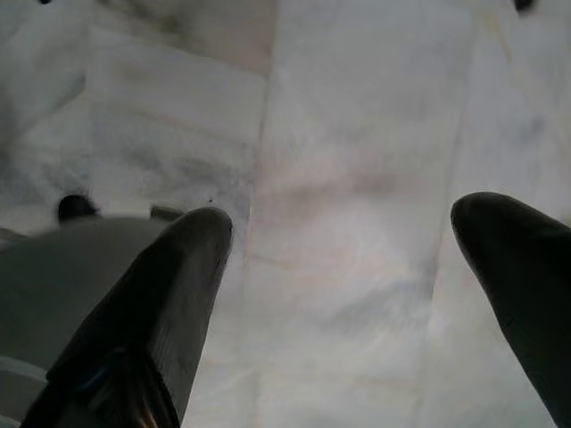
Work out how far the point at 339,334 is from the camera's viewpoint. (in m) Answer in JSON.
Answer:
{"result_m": 0.627}
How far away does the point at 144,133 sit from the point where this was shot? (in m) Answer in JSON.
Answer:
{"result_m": 0.603}
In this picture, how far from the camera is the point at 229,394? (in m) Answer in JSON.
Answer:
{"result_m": 0.641}
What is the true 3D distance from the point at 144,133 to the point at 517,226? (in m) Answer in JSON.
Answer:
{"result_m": 0.612}
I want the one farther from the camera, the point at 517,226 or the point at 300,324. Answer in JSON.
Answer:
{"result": "point at 300,324"}
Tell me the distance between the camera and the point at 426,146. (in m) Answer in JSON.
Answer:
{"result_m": 0.602}
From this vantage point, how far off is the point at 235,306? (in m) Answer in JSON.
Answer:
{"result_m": 0.626}
